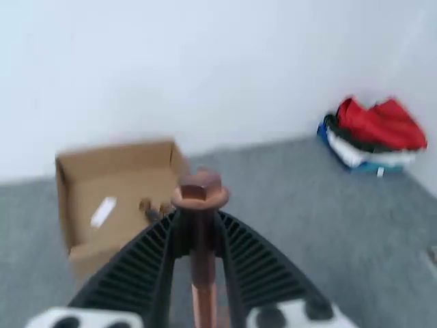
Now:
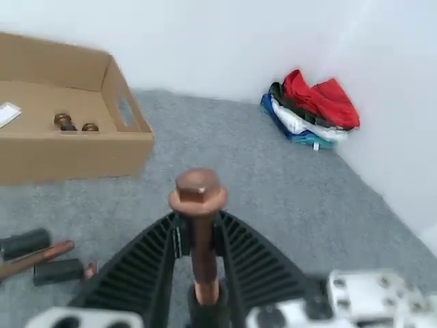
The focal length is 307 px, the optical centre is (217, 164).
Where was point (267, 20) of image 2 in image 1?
[308, 69]
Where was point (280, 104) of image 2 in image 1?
[336, 135]
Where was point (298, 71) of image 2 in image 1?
[350, 99]
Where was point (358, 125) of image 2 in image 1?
[425, 146]
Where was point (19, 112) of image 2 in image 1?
[115, 203]
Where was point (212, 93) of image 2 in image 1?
[266, 138]
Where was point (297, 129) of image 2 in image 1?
[354, 162]
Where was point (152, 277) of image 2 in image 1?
on the gripper
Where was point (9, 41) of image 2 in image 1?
[100, 151]
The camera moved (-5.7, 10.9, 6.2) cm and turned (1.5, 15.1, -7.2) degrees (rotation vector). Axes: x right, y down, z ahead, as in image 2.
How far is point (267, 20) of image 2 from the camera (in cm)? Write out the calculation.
In image 1: (308, 69)
Lens distortion: small
Corrected for the turn = (308, 69) rotated by (-1.5, -15.1, 7.2) degrees = (234, 88)
Disparity in y = 88 - 20 = 68 px
Pixels from centre = 88 - 164 = -76 px
Depth = (focal length × move down - pixels from centre × move ahead) / disparity = (307 × 10.9 - (-76) × 6.2) / 68 = (3346.3 - (-471.2)) / 68 = 3817.5 / 68 = 56.1 cm
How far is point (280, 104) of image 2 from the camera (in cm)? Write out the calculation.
In image 1: (336, 135)
Lens distortion: small
Corrected for the turn = (336, 135) rotated by (-1.5, -15.1, 7.2) degrees = (252, 154)
Disparity in y = 154 - 104 = 50 px
Pixels from centre = 154 - 164 = -10 px
Depth = (focal length × move down - pixels from centre × move ahead) / disparity = (307 × 10.9 - (-10) × 6.2) / 50 = (3346.3 - (-62)) / 50 = 3408.3 / 50 = 68.2 cm
